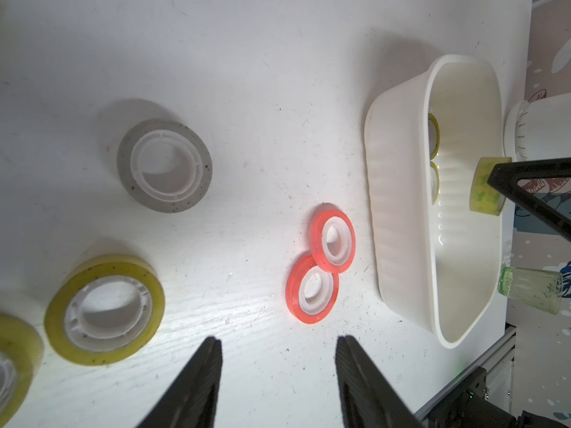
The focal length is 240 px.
is the table @ column 257, row 93 further away than 20 centimetres from cam
Yes or no?
=> no
Checking: how far is the spot at column 161, row 154 from the table @ column 257, row 93? Measure in cm.
=> 7.8 centimetres
For the spot at column 438, row 235 and the spot at column 369, row 350, whose distance to the camera is larger?
=> the spot at column 438, row 235
